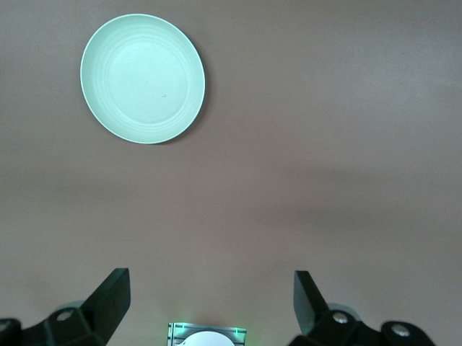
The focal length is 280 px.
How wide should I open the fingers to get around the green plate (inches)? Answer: 8.9
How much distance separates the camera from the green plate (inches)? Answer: 20.7
